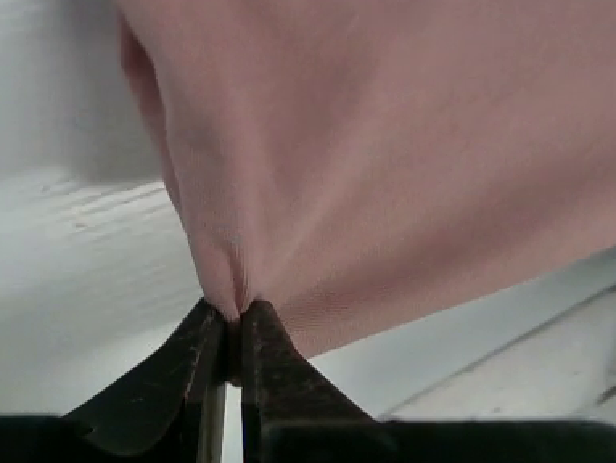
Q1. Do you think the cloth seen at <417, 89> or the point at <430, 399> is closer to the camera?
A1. cloth seen at <417, 89>

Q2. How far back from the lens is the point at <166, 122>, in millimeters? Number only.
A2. 167

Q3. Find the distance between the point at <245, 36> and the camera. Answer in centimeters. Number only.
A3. 17.4

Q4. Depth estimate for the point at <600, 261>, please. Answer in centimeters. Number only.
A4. 36.3

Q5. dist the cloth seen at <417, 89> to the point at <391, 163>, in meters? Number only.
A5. 0.027

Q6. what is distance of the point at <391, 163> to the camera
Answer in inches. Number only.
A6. 8.0

